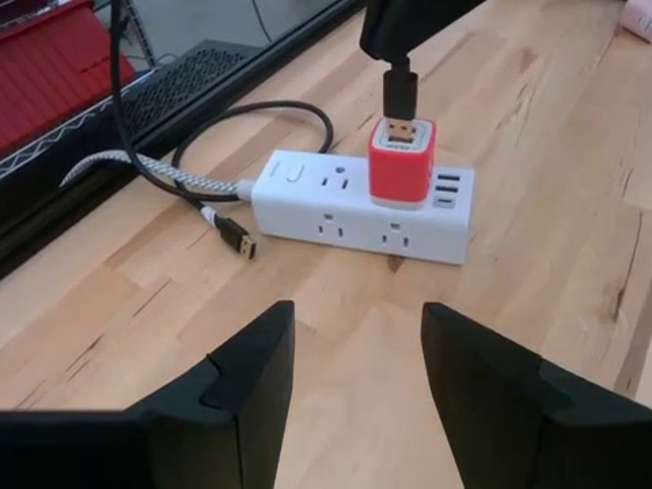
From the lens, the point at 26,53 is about one thousand thirty-six millimetres away.
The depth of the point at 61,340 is two hundred fifty-eight millimetres.
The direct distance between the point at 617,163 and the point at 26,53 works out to one thousand two hundred thirty-eight millimetres.
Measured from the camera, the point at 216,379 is sixty-five millimetres away.
